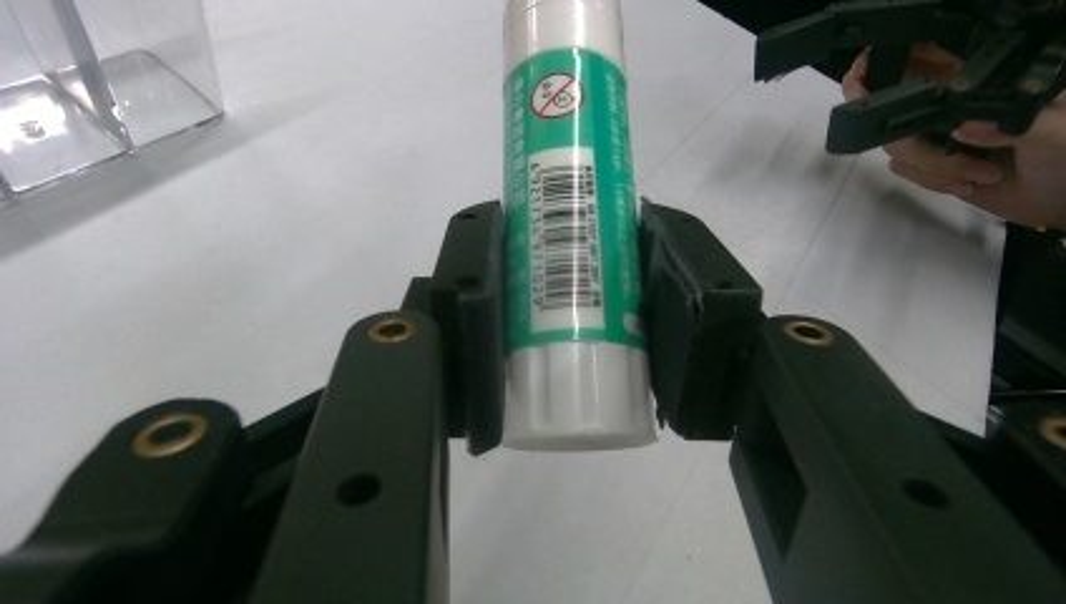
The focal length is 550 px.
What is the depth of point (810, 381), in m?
0.063
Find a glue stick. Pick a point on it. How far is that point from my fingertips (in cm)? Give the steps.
Where the fingertips would meet: pixel (557, 278), depth ≈ 10.8 cm
Glue stick: pixel (579, 396), depth ≈ 8.1 cm
Forward = object depth − fingertip depth = 8.1 − 10.8 = -2.7 cm
Right of the fingertips ≈ 0.2 cm
Down from the fingertips ≈ 1.9 cm
Distance = √(forward² + right² + down²) = √((-2.7)² + 0.2² + 1.9²) = 3.3 cm
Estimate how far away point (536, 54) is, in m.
0.105
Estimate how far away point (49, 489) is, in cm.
14.7
